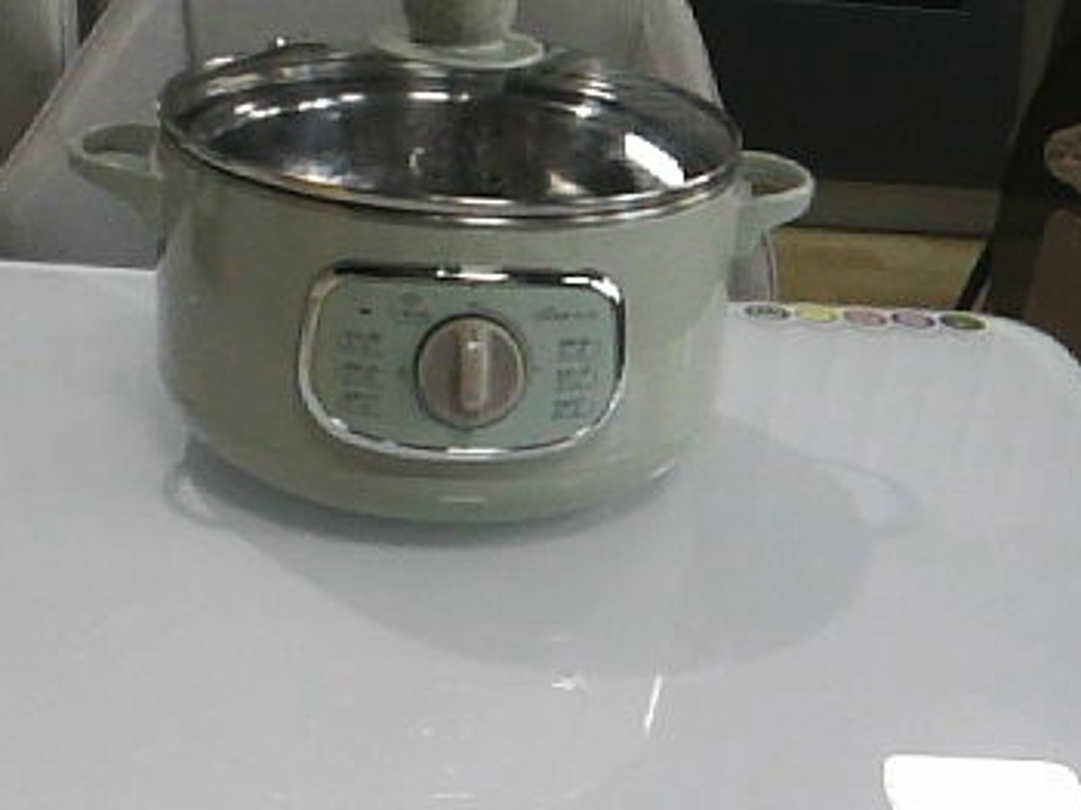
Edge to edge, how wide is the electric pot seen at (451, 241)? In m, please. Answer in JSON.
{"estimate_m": 0.251}
